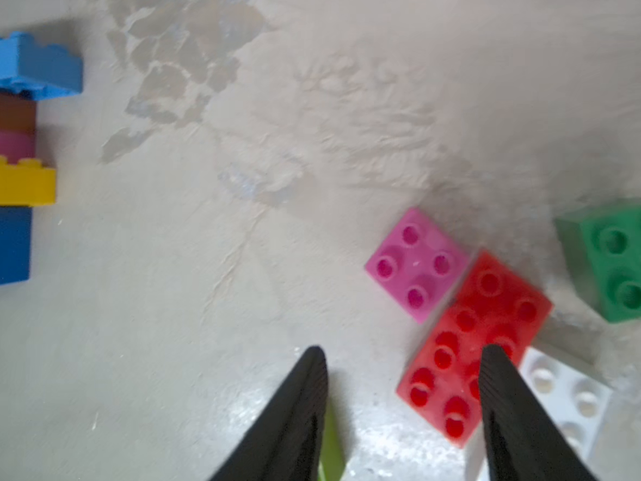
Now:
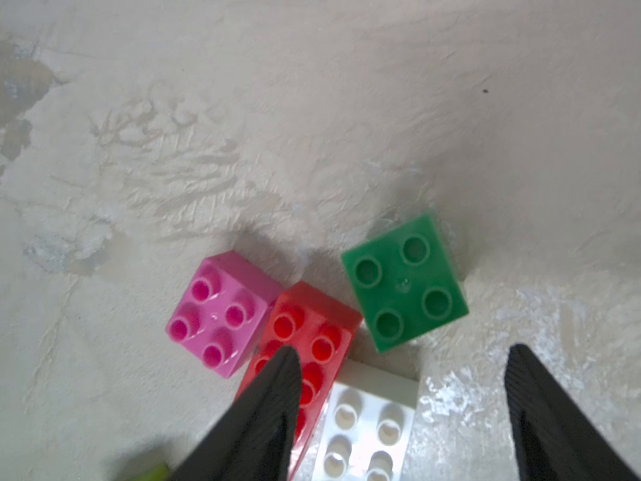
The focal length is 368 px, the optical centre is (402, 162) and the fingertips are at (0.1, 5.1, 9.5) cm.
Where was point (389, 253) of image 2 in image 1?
[637, 228]
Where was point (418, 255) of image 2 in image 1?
out of view
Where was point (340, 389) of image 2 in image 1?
[534, 354]
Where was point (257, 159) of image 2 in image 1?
[452, 125]
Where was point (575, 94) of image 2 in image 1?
out of view
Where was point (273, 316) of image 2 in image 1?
[474, 272]
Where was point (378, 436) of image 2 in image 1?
[576, 406]
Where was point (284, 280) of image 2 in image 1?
[466, 244]
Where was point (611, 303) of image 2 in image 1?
out of view
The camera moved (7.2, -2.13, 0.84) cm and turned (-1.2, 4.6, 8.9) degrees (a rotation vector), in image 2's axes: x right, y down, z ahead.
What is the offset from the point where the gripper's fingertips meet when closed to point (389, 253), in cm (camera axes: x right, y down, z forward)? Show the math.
Match in image 1: (637, 228)
Lens distortion: small
Corrected for the turn = (637, 228) rotated by (1.2, -4.6, -8.9) degrees = (603, 184)
Parallax in x = 603 - 389 = 214 px
Pixels from centre = 603 - 402 = 201 px
Depth = (focal length · move right - pixels from centre · move ahead) / parallax = (368 · 7.2 - 201 · 0.84) / 214 = (2649.6 - 168.84) / 214 = 2480.76 / 214 = 11.6 cm
Right of the camera ≈ -0.4 cm
Down from the camera ≈ 2.7 cm
From the fingertips = (right, down, depth) - fingertips = (-0.4, 2.7, 11.6) - (0.1, 5.1, 9.5) = (-0.5, -2.4, 2.1) cm
Is that point where the fingertips would close? no
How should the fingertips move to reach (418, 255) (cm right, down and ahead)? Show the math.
Match in image 1: out of view, so can't triangulate
Estimated depth ≈ 11.6 cm
Right of the camera ≈ 0.5 cm
Down from the camera ≈ 2.7 cm
From the fingertips = (right, down, depth) - fingertips = (0.5, 2.7, 11.6) - (0.1, 5.1, 9.5) = (0.4, -2.4, 2.1) cm
Is that point where the fingertips would close? no
